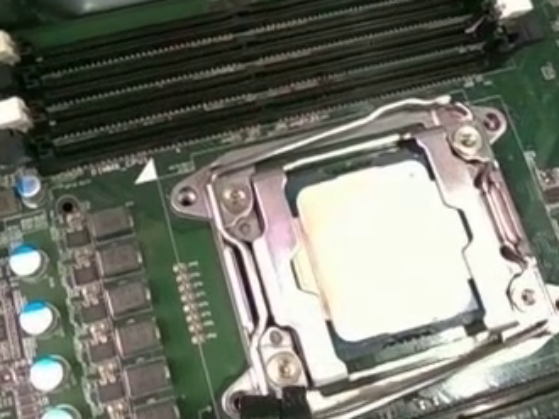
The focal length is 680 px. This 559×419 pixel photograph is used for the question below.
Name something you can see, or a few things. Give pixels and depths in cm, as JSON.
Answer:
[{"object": "green circuit board", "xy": [138, 309], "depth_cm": 17.5}]

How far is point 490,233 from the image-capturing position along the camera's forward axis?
0.626ft

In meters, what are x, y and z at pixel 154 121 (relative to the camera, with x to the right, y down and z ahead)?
(-0.036, -0.025, 0.190)

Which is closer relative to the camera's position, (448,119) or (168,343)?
(168,343)

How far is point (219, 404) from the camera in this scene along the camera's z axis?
6.92 inches

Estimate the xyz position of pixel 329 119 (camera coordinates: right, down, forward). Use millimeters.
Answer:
(14, -27, 198)

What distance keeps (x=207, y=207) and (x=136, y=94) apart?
3.9 cm

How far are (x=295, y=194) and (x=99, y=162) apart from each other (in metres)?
0.06

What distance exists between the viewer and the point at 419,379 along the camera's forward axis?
0.18 m

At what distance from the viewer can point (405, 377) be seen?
18.2 centimetres

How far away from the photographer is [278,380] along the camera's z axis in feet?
0.57

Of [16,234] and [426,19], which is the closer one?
[16,234]

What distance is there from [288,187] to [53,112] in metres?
0.07

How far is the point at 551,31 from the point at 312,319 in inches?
4.84

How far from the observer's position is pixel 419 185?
190mm

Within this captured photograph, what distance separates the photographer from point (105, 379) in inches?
6.79

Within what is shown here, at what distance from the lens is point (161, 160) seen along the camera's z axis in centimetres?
18.9
